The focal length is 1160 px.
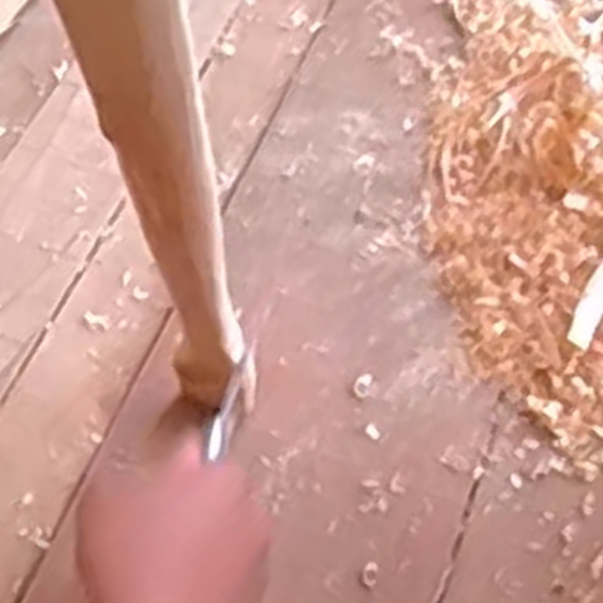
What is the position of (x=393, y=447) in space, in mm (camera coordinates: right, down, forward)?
(50, 81, 657)

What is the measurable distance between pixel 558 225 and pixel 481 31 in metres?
0.202

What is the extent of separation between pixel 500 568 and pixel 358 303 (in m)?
0.174

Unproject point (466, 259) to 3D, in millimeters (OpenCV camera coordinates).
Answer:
(100, -26, 720)

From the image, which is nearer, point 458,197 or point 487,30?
point 458,197

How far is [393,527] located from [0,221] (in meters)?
0.311

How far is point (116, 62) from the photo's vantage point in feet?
1.142

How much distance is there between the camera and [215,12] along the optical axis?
0.840m

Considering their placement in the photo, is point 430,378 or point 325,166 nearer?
point 430,378

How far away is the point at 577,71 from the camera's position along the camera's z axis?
756mm

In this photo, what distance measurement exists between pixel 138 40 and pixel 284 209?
0.408 m

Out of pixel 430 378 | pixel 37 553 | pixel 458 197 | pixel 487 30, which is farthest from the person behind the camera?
pixel 487 30

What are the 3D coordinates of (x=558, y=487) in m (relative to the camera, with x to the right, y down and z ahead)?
(0.138, 0.101, 0.654)

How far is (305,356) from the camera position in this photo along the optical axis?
68.2cm

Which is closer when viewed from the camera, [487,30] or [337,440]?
[337,440]

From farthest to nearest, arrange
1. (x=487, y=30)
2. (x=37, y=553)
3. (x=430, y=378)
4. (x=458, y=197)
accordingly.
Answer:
1. (x=487, y=30)
2. (x=458, y=197)
3. (x=430, y=378)
4. (x=37, y=553)

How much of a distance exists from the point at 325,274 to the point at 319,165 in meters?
0.091

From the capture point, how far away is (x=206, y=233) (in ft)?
1.503

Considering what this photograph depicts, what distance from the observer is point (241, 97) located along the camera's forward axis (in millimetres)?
797

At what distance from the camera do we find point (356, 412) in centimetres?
66.6

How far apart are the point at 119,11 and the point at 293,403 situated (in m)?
0.369

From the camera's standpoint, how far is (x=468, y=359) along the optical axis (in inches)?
27.20

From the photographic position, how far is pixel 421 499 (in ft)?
2.107
